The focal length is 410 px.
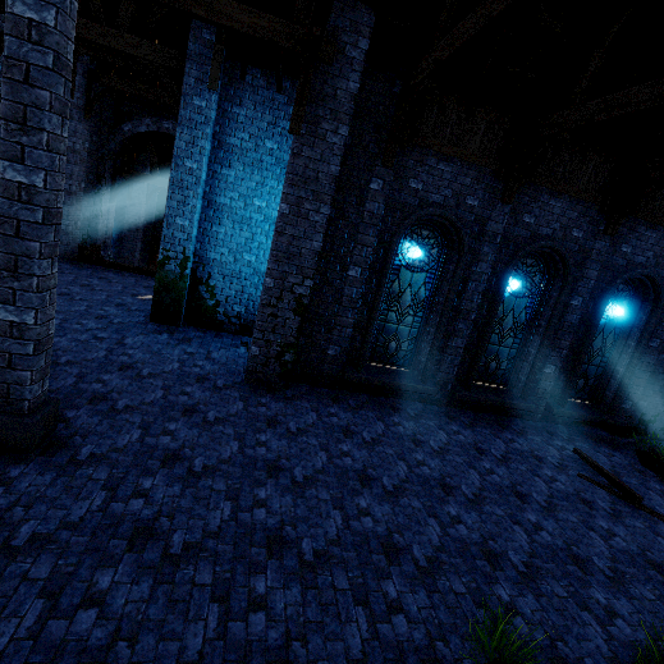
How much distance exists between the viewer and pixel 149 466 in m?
5.83

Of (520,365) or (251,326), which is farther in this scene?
(251,326)

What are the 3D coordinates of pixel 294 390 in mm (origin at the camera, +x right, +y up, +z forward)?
(-838, -1355, 9498)

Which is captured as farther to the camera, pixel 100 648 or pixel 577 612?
pixel 577 612

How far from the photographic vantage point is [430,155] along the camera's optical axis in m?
8.94

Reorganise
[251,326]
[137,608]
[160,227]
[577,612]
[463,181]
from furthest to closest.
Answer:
[160,227]
[251,326]
[463,181]
[577,612]
[137,608]

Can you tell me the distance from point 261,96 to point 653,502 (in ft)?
43.3

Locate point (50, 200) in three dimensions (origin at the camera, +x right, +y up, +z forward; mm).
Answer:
(-3256, 1532, 4904)

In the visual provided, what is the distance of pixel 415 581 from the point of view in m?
4.89

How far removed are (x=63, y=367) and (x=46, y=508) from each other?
398 centimetres

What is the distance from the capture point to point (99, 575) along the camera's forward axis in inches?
162

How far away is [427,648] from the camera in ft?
13.4

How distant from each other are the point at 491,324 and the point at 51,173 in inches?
355

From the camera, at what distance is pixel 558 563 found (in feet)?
18.9

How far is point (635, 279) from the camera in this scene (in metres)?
10.9

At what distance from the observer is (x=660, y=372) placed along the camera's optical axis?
458 inches

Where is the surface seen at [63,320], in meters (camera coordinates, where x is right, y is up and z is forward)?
(-6.55, 0.29, 10.31)

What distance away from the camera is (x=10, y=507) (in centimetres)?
466

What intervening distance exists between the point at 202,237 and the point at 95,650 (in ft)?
32.2

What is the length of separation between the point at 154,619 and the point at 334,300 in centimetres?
686

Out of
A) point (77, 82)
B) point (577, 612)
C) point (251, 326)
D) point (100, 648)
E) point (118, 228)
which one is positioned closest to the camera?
point (100, 648)

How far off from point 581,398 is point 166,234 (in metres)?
12.7

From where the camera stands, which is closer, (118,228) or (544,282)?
(544,282)
